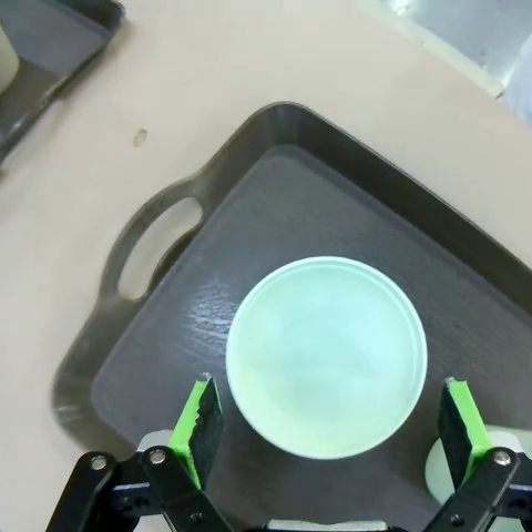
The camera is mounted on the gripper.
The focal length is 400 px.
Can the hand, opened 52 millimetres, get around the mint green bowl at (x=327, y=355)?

No

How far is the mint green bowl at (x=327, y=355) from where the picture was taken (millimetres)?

232 millimetres

